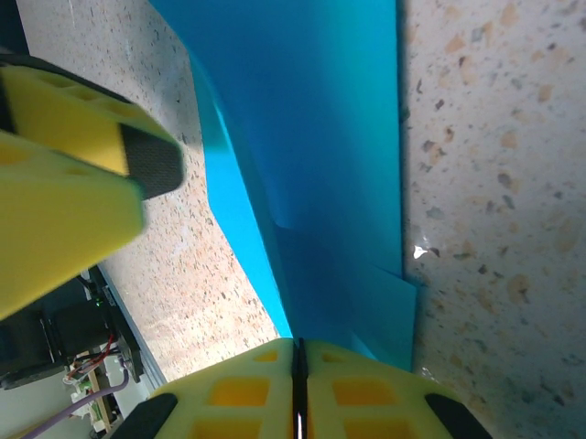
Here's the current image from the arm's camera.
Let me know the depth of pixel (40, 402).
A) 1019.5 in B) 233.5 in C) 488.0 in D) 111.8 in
D)
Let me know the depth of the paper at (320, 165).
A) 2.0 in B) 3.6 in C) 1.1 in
B)
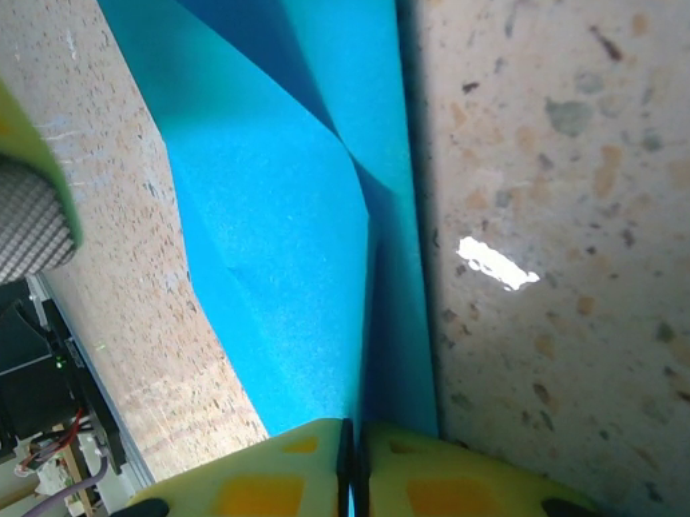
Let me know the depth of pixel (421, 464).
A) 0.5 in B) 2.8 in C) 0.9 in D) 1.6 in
B)
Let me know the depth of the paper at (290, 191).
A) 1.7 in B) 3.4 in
B)
